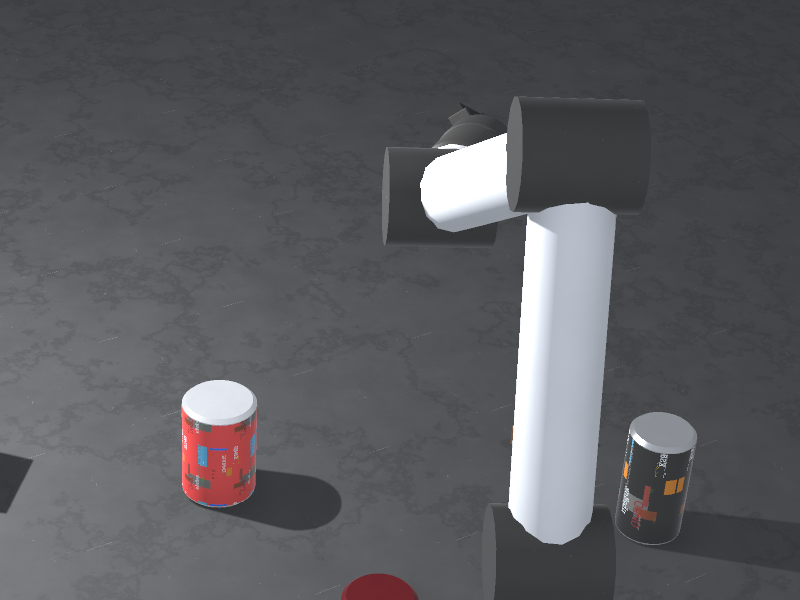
| nearer of the surface at <651, 284> and the can at <219, 443> | can at <219, 443> |
| the surface at <627, 531> vs the surface at <261, 124> nearer | surface at <627, 531> |
| range the surface at <107, 336> to the can at <219, 443> (feet) | 1.1 |
| closer one (the surface at <107, 336>, the surface at <216, 413>) | surface at <216, 413> |
